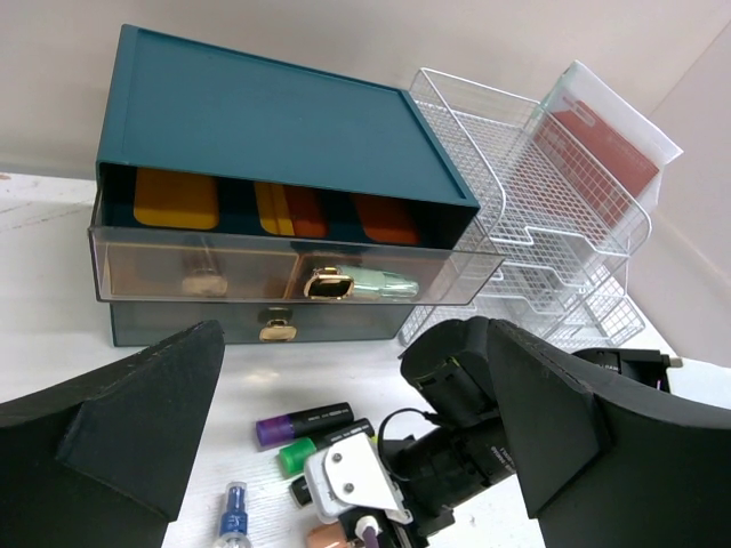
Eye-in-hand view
Distance the end effector must still advance to draw level with the teal plastic drawer box at (217, 131)?
A) 6.8 cm B) 13.0 cm C) 24.9 cm D) 47.6 cm
C
How far left/right must the TCP travel to sit in line with the teal plastic drawer box at (217, 131)?
A) left by 11.9 cm B) right by 11.9 cm
A
